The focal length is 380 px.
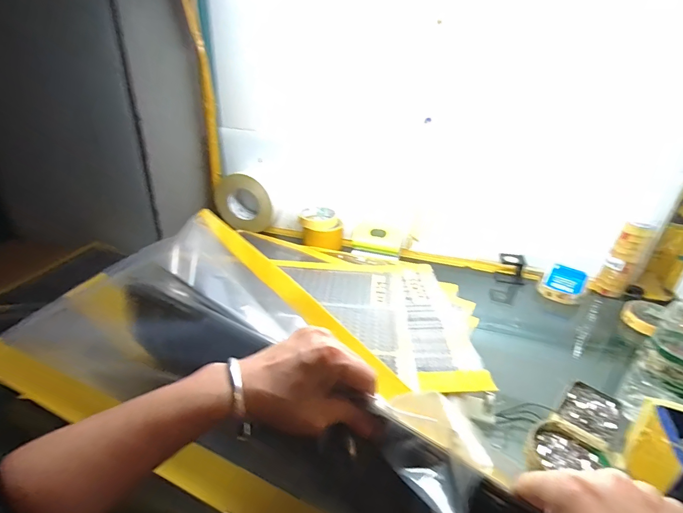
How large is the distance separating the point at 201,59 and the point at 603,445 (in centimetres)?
89.9

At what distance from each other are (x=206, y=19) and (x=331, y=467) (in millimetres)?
800

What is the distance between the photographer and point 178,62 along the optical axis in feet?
3.289

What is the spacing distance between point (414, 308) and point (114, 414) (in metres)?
0.479

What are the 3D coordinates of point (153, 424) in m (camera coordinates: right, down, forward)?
(-0.128, 0.114, 0.256)

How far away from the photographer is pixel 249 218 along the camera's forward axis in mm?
909

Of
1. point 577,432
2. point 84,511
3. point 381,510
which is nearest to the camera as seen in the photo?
point 84,511

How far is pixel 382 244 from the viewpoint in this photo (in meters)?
0.806

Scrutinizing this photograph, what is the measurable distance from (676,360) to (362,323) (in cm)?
38.6

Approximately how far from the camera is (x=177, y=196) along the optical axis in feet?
3.783

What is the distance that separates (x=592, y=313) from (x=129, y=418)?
83.9 cm

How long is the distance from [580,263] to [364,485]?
0.743 m

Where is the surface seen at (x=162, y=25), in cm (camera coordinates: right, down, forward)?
(-44.1, -56.7, 92.5)

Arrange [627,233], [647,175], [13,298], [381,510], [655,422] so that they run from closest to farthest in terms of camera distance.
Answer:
[381,510] < [655,422] < [627,233] < [647,175] < [13,298]

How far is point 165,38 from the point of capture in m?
0.947

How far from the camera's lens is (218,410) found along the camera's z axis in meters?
0.261

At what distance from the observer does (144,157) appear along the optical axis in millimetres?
1036

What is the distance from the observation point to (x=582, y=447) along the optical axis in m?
0.429

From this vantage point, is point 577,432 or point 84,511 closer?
point 84,511

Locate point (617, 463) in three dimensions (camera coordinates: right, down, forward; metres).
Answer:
(0.312, 0.234, 0.424)

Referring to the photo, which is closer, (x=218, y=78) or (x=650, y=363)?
(x=650, y=363)

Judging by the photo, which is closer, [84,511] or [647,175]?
[84,511]

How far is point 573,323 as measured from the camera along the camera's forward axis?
2.650 ft
